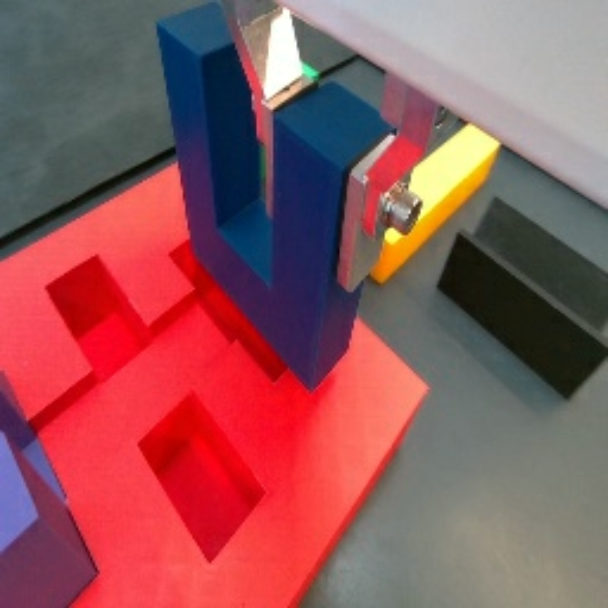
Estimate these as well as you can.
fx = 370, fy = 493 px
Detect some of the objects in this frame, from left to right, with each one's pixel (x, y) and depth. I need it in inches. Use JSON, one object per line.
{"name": "purple block", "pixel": [46, 561], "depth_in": 4.9}
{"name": "red board with slots", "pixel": [193, 469], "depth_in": 8.8}
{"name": "yellow block", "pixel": [452, 174], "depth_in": 14.0}

